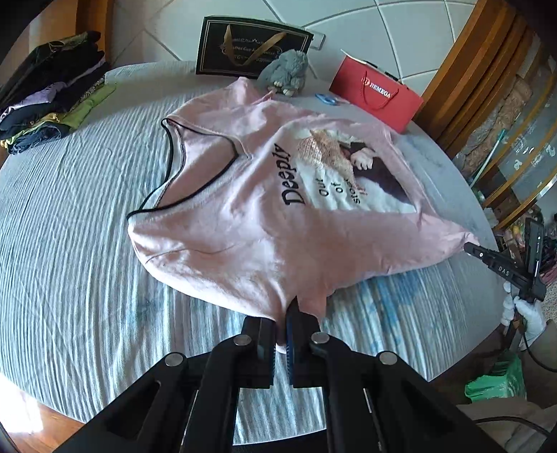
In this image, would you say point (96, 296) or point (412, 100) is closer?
point (96, 296)

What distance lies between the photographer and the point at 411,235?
30.3 cm

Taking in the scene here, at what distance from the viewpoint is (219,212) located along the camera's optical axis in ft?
0.766

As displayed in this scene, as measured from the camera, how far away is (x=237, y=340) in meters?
0.073

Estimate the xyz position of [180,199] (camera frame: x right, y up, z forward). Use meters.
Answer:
(-0.113, 0.032, 0.235)

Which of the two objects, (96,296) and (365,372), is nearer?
(365,372)

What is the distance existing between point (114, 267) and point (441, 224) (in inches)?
19.74

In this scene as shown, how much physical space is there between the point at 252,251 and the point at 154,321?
0.118 m

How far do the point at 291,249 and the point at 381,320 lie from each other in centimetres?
14.3

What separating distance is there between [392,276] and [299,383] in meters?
0.256

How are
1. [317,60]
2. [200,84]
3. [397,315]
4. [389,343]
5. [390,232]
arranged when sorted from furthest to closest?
[317,60] > [200,84] > [390,232] > [397,315] > [389,343]

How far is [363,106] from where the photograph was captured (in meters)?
0.597

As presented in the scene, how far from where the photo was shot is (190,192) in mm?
246

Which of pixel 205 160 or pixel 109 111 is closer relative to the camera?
pixel 205 160

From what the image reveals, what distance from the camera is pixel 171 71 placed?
0.465 m

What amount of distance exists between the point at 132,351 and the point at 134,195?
0.181m

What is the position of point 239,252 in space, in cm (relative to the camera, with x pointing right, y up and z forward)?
(-3.7, -2.4, 20.5)

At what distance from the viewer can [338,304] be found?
0.742ft

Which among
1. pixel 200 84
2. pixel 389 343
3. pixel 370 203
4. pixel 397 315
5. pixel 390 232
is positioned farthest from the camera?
pixel 200 84

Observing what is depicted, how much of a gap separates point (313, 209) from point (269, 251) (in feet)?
0.313

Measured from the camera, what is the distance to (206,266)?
0.186 metres

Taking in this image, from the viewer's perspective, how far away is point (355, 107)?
1.936 feet

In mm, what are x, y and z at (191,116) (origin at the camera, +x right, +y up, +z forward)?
(-151, 193, 329)
